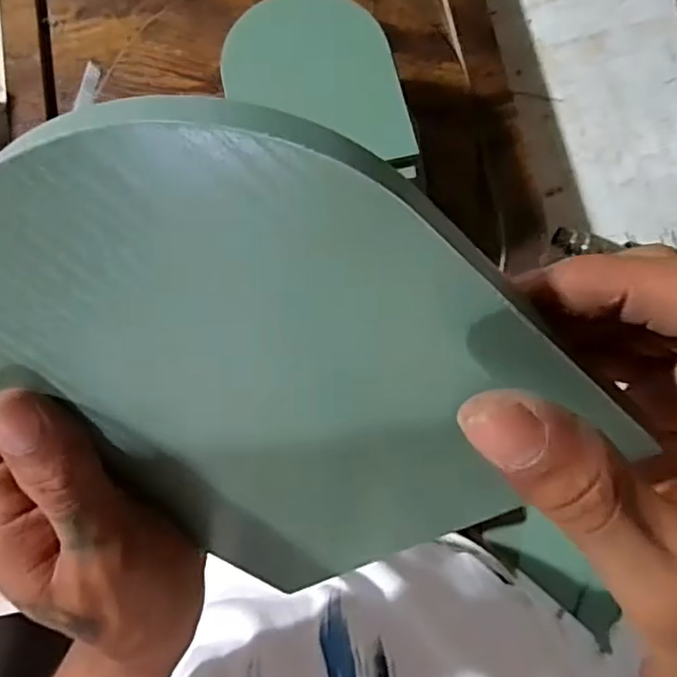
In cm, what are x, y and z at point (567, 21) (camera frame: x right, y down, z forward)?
(28.5, -40.5, 75.3)

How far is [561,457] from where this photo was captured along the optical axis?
0.451 feet

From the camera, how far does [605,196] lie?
0.729 metres

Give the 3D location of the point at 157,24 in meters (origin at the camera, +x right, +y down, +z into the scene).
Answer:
(-0.207, -0.360, 0.635)

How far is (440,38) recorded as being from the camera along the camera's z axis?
2.186ft

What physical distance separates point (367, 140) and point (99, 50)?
37.2 centimetres

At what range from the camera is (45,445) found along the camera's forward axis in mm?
170

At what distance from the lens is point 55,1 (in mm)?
646

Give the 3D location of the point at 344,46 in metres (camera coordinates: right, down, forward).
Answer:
(0.003, -0.252, 0.495)

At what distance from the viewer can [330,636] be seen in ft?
1.085

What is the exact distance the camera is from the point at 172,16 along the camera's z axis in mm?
634

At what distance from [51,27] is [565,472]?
2.453 ft

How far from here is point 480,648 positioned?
32.1 cm

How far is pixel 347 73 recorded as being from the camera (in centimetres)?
50.2
